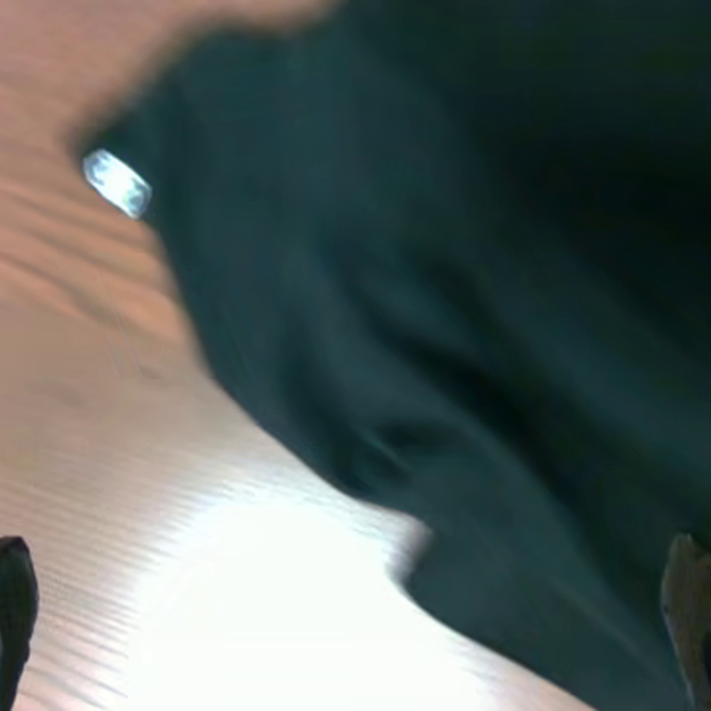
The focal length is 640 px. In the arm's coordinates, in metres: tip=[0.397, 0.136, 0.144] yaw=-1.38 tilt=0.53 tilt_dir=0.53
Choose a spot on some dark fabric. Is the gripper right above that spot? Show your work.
Dark fabric: at (571, 234)
Going straight down, the gripper lands at: (422, 469)
Gap right in the picture ≈ 0.056 m
Gap up in the picture ≈ 0.089 m
Picture right, in the arm's axes = (cos(yaw), sin(yaw)) = (cos(-1.38), sin(-1.38)) = (0.190, -0.982)
Picture up, in the arm's axes = (-sin(yaw), cos(yaw)) = (0.982, 0.190)
Move = gap right × picture right + gap up × picture up = 0.056 × (0.190, -0.982) + 0.089 × (0.982, 0.190) = (0.098, -0.038) m
New position = tip + move = (0.397, 0.136) + (0.098, -0.038) = (0.495, 0.098) m
Length of the move = √(0.098² + (-0.038)²) = 0.105 m
Lined up (within 0.02 m)? 0.105 ≥ 0.02, so no
